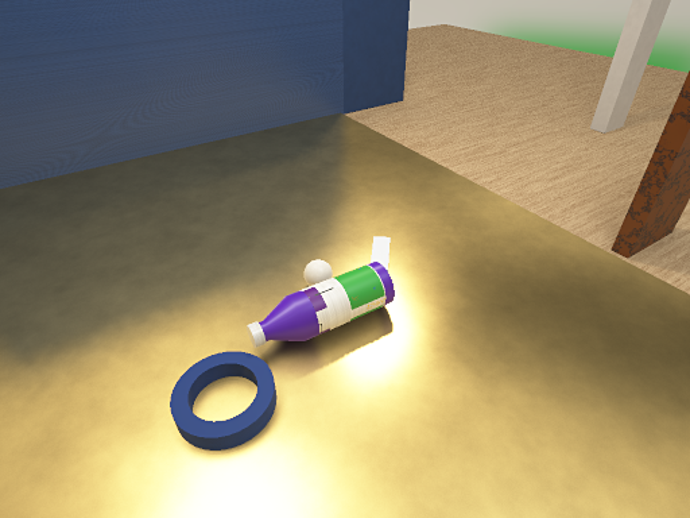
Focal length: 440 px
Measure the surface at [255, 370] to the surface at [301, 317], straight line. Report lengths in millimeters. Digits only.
81
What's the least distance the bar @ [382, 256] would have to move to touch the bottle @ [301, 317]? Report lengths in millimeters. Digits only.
40
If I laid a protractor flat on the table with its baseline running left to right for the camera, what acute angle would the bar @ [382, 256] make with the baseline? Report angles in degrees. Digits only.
83
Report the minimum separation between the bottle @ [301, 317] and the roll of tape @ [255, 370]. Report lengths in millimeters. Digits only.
10
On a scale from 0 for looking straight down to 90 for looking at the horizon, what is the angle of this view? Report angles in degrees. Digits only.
53
